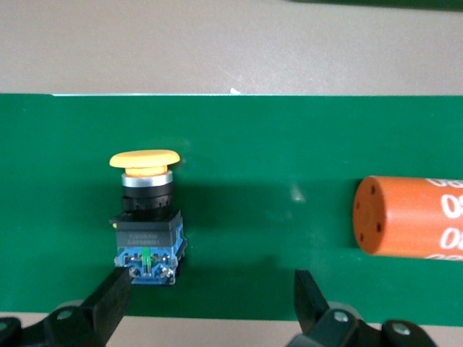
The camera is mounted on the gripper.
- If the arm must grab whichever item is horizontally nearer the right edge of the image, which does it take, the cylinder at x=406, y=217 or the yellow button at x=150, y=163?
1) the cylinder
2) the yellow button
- 1
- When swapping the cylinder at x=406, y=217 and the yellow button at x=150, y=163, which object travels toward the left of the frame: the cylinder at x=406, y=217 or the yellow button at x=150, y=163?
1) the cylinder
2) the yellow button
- 1
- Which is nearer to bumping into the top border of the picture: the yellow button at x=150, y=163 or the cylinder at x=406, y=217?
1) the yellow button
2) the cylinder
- 1
